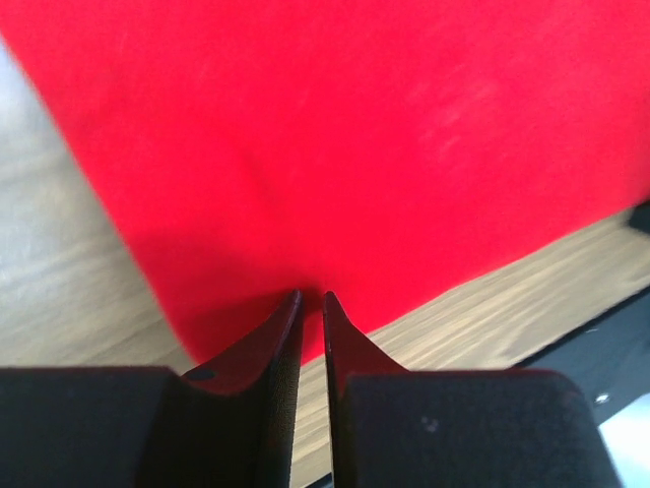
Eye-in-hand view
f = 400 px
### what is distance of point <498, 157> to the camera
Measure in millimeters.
167 mm

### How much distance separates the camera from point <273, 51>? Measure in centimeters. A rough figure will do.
12 cm

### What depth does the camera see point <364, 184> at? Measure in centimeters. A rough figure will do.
14 cm

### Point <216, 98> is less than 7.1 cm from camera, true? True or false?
false

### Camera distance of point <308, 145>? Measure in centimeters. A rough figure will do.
13 cm

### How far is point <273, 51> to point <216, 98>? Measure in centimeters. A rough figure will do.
2 cm

